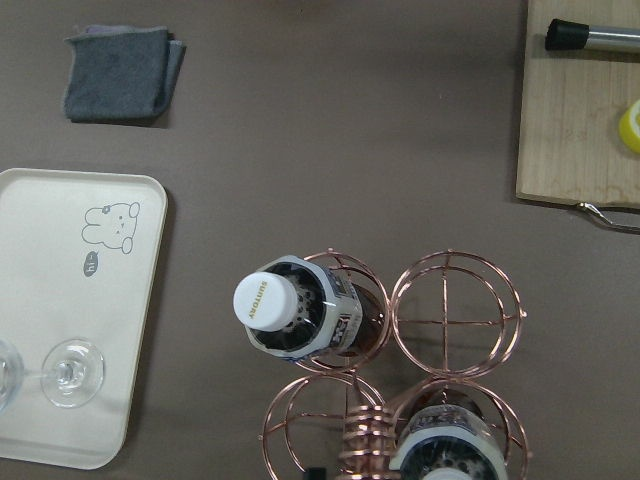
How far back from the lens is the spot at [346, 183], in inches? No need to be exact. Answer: Its depth is about 20 inches.
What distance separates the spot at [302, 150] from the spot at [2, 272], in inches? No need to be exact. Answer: It comes to 14 inches.
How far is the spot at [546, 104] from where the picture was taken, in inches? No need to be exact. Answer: That's 20 inches.
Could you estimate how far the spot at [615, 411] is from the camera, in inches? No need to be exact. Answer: Its depth is about 17 inches.
